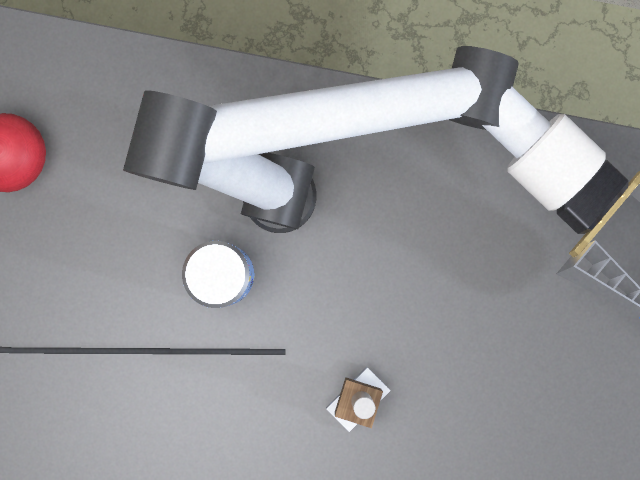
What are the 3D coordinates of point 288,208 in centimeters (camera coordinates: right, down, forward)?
(-3.1, -3.1, 126.1)

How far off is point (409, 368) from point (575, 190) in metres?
0.309

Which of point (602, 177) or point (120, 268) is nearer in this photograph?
point (602, 177)

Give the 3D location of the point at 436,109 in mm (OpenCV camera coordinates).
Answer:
(103, -116, 1151)

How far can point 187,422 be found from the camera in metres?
1.382

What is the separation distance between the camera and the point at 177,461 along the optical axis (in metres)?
1.381

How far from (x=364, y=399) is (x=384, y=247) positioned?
20.0 cm

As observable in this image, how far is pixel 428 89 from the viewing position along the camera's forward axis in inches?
45.02

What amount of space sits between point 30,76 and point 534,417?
2.135 ft

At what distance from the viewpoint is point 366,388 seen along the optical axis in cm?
132.4

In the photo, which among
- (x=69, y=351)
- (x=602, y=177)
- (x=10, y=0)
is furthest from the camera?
(x=10, y=0)

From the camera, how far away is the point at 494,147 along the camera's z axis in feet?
4.573

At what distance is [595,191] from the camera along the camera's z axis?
119.9 centimetres

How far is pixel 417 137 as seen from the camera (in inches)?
54.86

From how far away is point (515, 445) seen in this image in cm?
138.4

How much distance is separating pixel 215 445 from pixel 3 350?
0.246 metres

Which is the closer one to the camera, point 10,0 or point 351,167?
point 351,167
